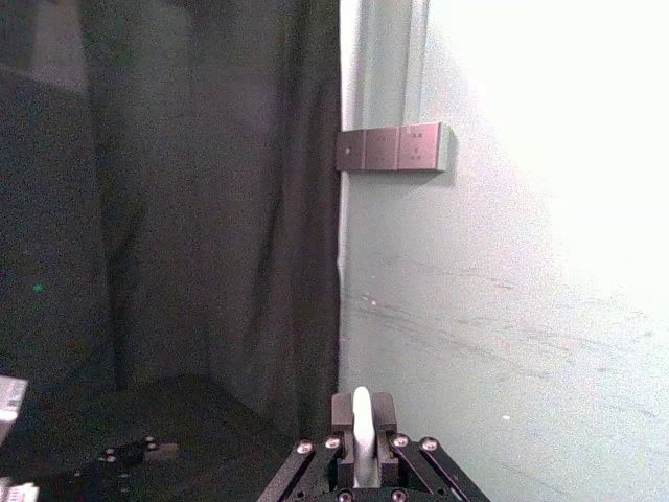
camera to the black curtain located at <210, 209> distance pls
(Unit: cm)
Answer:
87.6 centimeters
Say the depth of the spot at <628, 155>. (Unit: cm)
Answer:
58.7 centimeters
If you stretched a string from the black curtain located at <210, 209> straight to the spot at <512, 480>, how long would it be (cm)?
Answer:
78.7 centimeters
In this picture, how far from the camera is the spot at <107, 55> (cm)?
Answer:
71.9 centimeters
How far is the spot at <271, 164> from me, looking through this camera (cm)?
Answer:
91.5 centimeters
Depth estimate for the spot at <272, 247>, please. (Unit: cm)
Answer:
95.0 centimeters
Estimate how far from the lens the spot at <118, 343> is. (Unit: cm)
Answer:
83.3 centimeters
